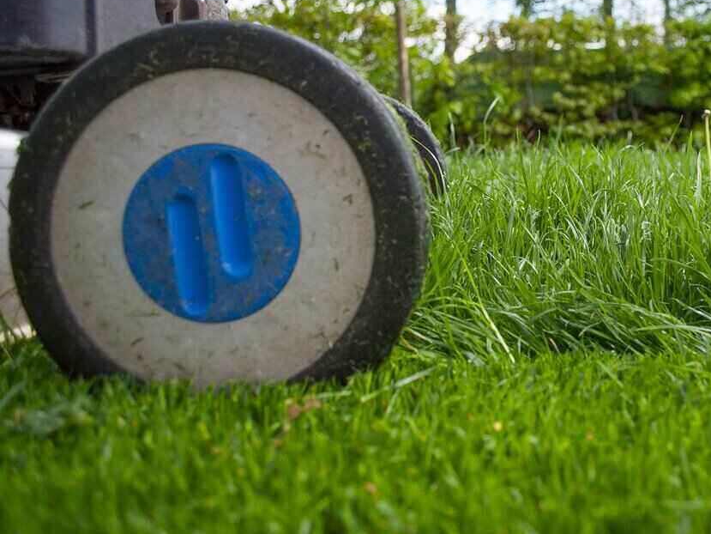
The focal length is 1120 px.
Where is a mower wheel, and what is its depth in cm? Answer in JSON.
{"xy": [216, 214], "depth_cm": 53.6}
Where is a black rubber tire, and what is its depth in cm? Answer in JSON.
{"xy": [266, 64], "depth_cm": 53.6}
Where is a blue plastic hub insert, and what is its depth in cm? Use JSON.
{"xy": [212, 233], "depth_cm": 53.7}
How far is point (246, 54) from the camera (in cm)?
53.6
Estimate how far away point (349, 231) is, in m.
0.541
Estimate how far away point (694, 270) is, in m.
0.702
